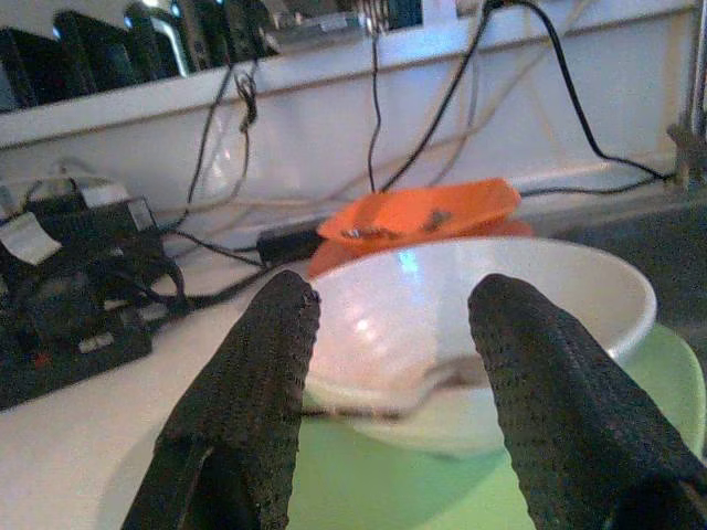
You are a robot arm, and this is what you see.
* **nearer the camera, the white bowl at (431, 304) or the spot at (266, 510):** the spot at (266, 510)
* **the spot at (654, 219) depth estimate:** 488mm
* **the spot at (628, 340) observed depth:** 151mm
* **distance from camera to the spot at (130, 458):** 239mm
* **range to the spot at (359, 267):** 255mm
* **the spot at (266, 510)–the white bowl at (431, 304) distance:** 197mm
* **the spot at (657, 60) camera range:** 521mm
